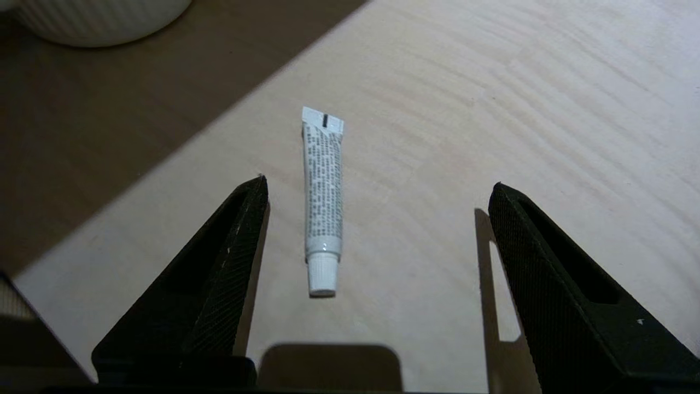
Operator: Tell me how long the ribbed cap is, end to end. I need it in cm.
Robot: 1.4 centimeters
